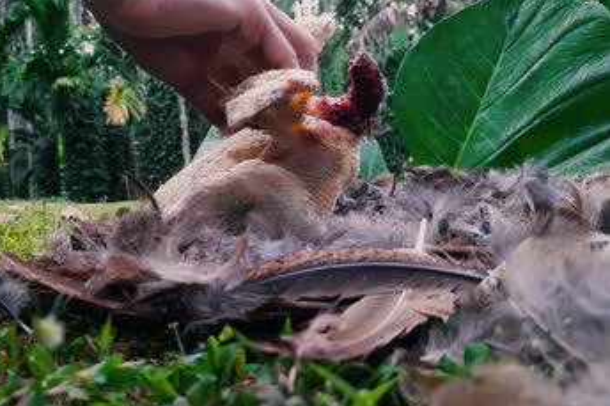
distance camera the spot at [210, 300]
In centimetres, please. -> around 79.6 cm
Compare the depth of the brown feather at [369, 323] and the plucked chicken carcass; which is closer to the camera? -> the brown feather
Need to know the nearer one: the spot at [277, 298] or the spot at [449, 124]. -> the spot at [277, 298]
Distance of the spot at [479, 332] from the lens, in centimetres? -> around 73.8 cm
